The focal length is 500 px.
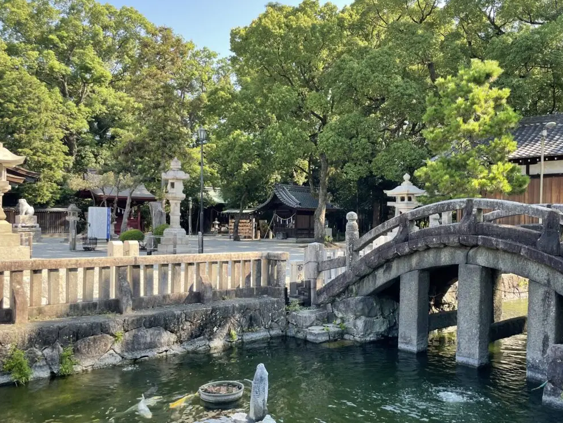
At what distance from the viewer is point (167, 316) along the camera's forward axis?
1136 centimetres

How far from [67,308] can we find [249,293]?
4.63 meters

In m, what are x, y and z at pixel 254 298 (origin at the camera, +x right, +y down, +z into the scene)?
(-0.71, 2.35, 13.51)

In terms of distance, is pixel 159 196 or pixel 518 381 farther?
pixel 159 196

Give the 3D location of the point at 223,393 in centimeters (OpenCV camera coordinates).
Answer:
(-98, 309, 849)

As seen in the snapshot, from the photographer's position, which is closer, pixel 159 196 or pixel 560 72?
pixel 560 72

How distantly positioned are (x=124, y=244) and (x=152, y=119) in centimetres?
1911

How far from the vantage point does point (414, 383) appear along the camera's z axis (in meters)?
9.75

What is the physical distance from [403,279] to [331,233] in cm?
2837

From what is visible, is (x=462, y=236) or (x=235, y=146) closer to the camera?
(x=462, y=236)

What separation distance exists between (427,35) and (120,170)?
1993 cm

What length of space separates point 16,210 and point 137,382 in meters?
33.3

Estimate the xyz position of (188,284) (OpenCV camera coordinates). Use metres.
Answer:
(-2.28, 1.80, 12.51)

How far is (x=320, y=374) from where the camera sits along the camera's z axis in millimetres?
10363

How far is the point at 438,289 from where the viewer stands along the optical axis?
1467 cm

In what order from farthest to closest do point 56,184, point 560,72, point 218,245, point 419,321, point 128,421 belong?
point 56,184, point 218,245, point 560,72, point 419,321, point 128,421

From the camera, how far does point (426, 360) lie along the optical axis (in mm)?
11385

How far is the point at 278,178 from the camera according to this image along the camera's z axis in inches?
1759

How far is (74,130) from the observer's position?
145 feet

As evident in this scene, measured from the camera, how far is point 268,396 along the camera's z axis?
9.06 m

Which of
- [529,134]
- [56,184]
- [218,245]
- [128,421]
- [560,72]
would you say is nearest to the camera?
[128,421]

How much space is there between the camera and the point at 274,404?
869cm

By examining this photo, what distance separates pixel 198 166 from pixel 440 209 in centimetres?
2464
